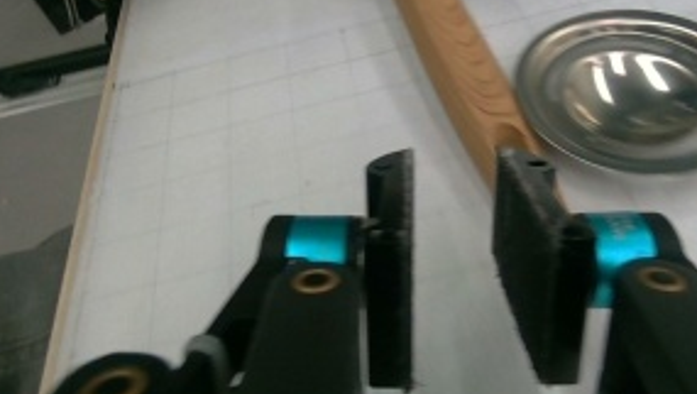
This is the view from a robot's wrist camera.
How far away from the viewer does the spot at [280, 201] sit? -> Maybe 17.4 centimeters.
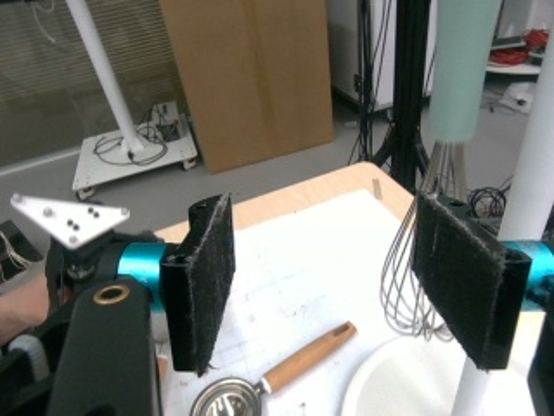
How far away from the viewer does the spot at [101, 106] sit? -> Maybe 240.6 centimeters.
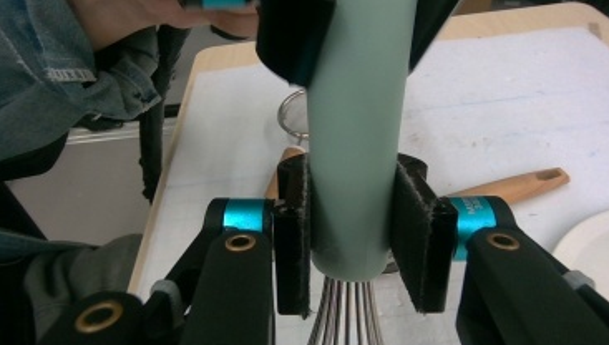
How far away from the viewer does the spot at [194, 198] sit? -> Maybe 32.9 centimeters.
